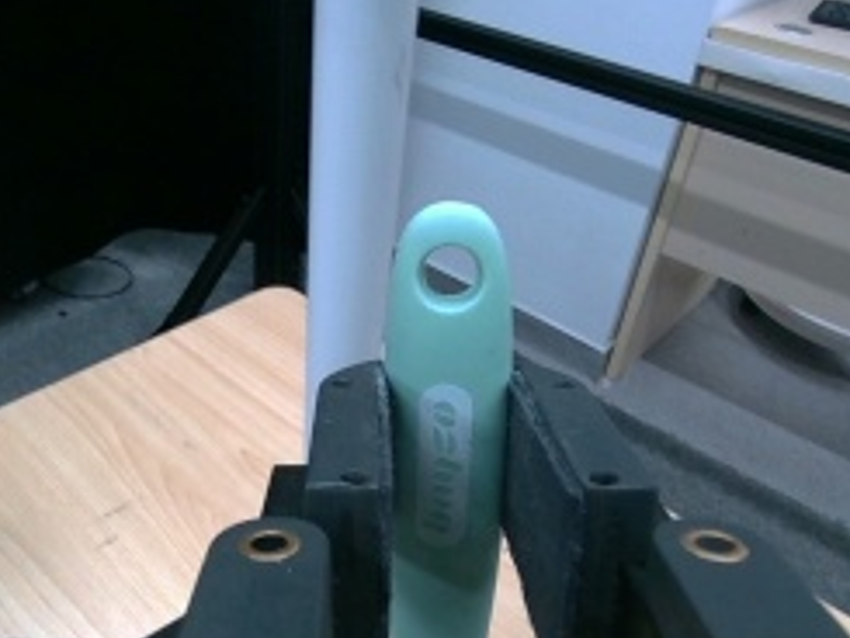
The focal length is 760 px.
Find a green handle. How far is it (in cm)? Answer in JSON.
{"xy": [445, 466], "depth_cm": 10.5}
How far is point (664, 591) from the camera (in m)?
0.067
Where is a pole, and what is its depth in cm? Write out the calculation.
Pixel: (362, 154)
Opposite edges: (311, 196), (398, 203)
Size in the image = sqrt((398 - 311)^2 + (203 - 196)^2) = 87 px
Actual size: about 1.8 cm
Depth = focal length * actual size / size in the image = 760 * 1.8 / 87 = 15.7 cm
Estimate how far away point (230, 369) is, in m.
0.638
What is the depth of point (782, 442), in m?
1.569
